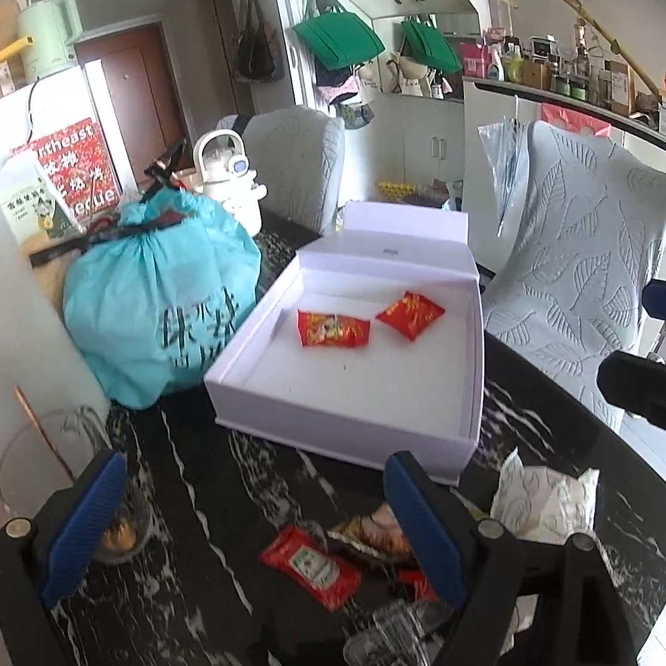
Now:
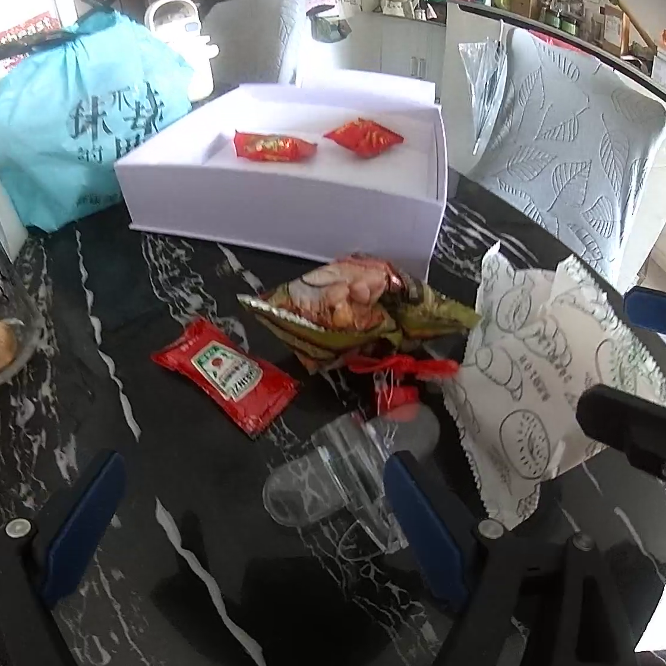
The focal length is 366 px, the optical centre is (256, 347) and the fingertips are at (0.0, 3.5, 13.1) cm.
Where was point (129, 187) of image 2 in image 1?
[216, 396]
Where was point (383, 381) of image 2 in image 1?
[420, 582]
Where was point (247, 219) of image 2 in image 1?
[322, 438]
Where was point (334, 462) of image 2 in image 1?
[387, 630]
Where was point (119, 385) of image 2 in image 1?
[231, 574]
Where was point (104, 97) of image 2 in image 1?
[188, 310]
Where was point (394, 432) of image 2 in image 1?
[424, 608]
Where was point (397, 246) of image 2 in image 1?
[438, 463]
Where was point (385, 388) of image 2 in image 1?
[421, 586]
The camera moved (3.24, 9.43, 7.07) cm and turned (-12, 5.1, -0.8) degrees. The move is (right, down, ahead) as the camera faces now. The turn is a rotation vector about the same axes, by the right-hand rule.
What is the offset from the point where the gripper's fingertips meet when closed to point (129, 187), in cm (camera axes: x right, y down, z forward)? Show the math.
Match in image 1: (216, 396)
Lens distortion: too large to triangulate
Depth by eye ≈ 23.9 cm
Right of the camera ≈ -9.3 cm
Down from the camera ≈ -11.8 cm
Offset = (right, down, depth) − fingertips = (-9.3, -11.8, 23.9) − (0.0, 3.5, 13.1) = (-9.3, -15.3, 10.8) cm
Would the fingertips close on that exact spot? no
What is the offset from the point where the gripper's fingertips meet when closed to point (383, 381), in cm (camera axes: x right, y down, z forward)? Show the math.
Match in image 1: (420, 582)
Lens distortion: too large to triangulate
Depth by eye ≈ 14.7 cm
Right of the camera ≈ 5.3 cm
Down from the camera ≈ 1.4 cm
Offset = (right, down, depth) − fingertips = (5.3, 1.4, 14.7) − (0.0, 3.5, 13.1) = (5.3, -2.1, 1.6) cm
Would the fingertips close on that exact spot? no
